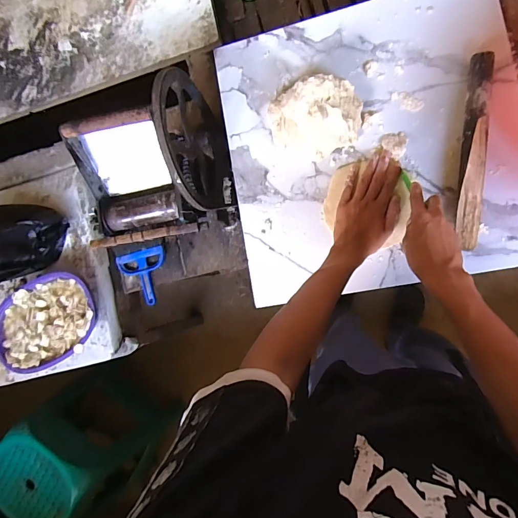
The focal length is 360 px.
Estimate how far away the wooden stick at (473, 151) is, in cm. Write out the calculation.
Opposite edges: (482, 51), (465, 251)
True size ≈ 31.6 cm
Size in the image = √((482 − 465)² + (251 − 51)²) = 201 px
Distance from the camera = focal length × true size ÷ size in the image = 360 × 31.6 ÷ 201 = 56.6 cm
